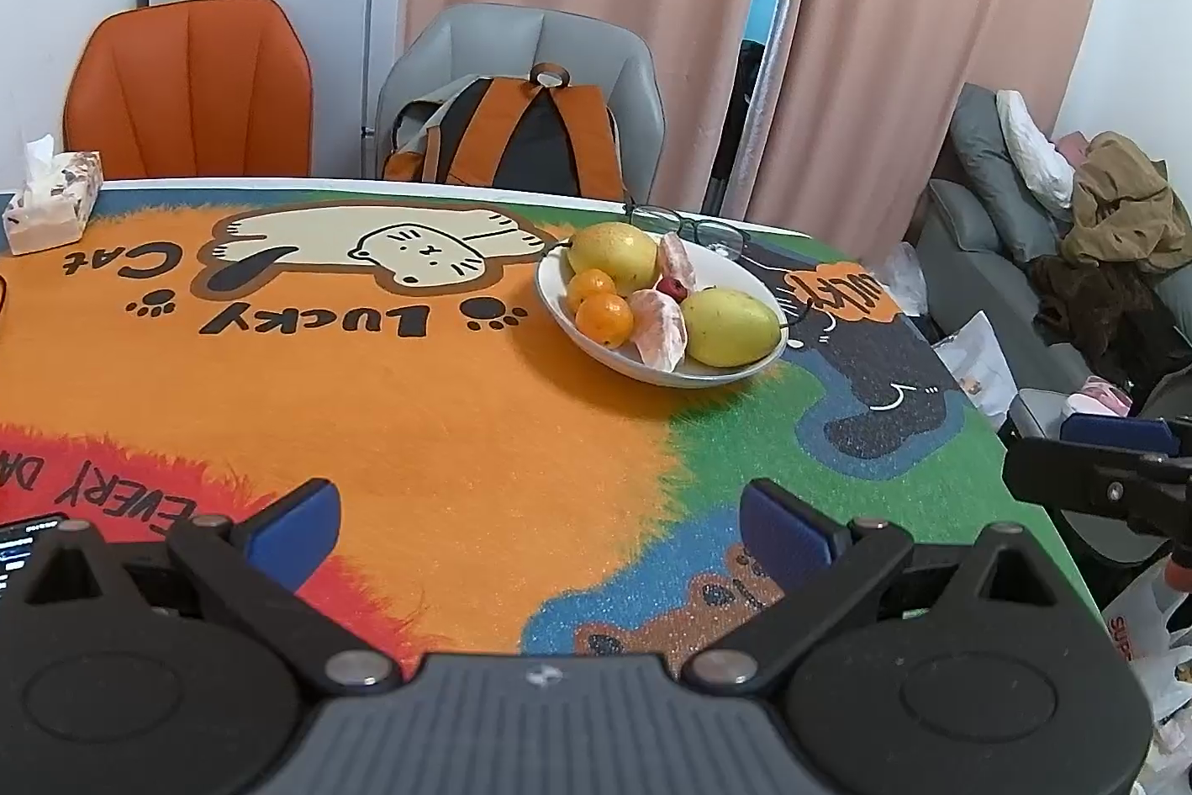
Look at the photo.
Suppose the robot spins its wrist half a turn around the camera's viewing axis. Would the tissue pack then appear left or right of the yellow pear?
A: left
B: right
B: right
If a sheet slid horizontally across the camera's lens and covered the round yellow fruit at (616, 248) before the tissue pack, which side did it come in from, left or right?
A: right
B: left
A: right
